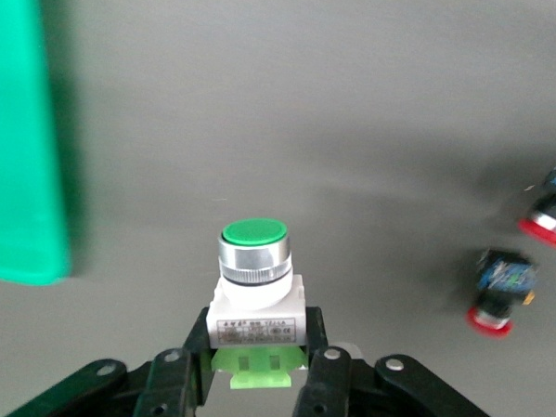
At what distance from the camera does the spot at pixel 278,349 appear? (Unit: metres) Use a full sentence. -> The spot at pixel 278,349 has a depth from the camera of 0.140 metres.
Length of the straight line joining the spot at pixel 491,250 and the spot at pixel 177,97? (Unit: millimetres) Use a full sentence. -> A string stretched from the spot at pixel 491,250 to the spot at pixel 177,97 would measure 307 millimetres.
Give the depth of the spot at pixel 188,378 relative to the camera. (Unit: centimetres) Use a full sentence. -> The spot at pixel 188,378 lies at roughly 10.9 centimetres from the camera.
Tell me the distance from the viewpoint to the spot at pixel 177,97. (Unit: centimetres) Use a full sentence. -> In this image, the depth of the spot at pixel 177,97 is roughly 30.0 centimetres.
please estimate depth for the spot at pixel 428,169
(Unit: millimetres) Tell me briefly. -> The spot at pixel 428,169 sits 300 millimetres from the camera.
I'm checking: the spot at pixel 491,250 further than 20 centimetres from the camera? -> yes
